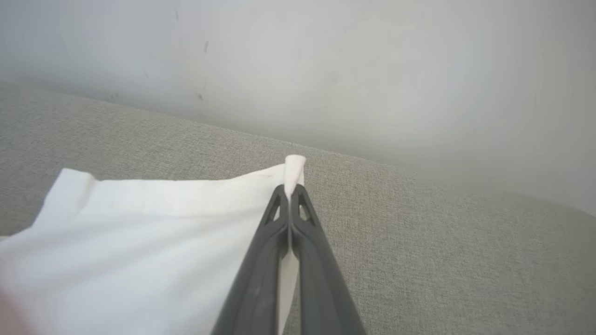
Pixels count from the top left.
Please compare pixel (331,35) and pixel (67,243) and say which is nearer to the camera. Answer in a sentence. It looks like pixel (67,243) is nearer.
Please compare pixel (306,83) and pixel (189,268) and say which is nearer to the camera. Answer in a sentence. It looks like pixel (189,268) is nearer.
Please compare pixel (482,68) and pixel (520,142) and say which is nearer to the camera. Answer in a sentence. It looks like pixel (482,68) is nearer.
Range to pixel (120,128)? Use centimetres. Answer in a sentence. Pixel (120,128) sits about 22.8 cm away.
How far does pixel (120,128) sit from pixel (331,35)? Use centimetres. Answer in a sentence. I get 25.0 cm.
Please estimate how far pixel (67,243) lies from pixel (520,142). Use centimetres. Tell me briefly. About 50.4 cm, straight-line.
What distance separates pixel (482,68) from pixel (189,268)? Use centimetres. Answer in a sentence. I get 34.8 cm.
